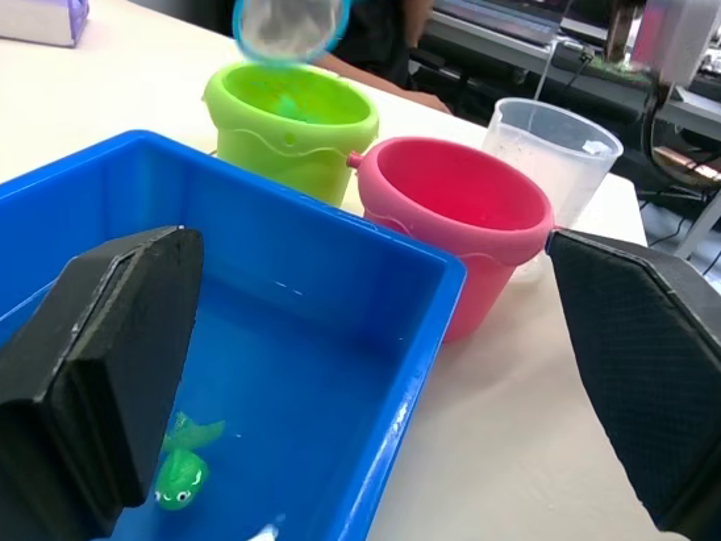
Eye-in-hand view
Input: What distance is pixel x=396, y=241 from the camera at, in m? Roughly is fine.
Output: 0.25 meters or so.
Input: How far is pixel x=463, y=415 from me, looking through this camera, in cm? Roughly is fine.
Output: That's 27 centimeters.
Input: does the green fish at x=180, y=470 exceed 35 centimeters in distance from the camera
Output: no
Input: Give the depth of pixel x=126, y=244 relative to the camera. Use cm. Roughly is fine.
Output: The depth is 8 centimeters.
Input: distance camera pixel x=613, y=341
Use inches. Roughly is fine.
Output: The depth is 3 inches.
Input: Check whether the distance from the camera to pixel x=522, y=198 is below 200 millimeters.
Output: no
